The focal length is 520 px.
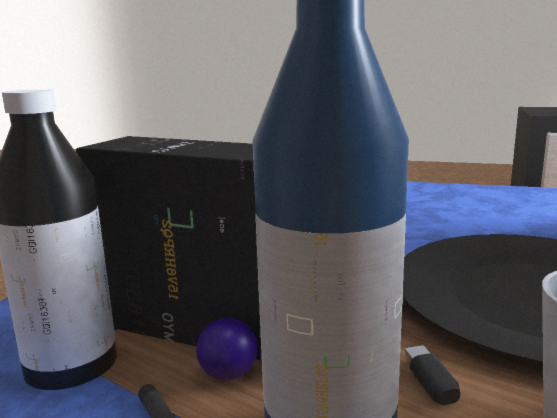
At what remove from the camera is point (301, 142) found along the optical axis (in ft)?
0.73

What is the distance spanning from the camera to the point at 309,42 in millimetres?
226

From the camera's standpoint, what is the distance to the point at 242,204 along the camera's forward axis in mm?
368

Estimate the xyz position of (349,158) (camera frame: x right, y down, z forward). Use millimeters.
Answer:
(30, -21, 219)

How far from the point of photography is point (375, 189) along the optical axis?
0.743 feet

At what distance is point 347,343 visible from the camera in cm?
24.5

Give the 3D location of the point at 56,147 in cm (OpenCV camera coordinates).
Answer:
(-14.4, -4.0, 35.2)

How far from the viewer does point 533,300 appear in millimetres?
465

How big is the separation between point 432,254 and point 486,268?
0.188ft

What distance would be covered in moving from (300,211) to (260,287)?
0.06 m

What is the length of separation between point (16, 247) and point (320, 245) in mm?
221

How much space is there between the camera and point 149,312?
43.5 cm

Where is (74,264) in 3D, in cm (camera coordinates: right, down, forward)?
(-13.6, 3.7, 36.2)

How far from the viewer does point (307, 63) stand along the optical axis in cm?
22.5

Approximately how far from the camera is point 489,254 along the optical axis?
0.56m

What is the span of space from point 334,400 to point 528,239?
42.1cm
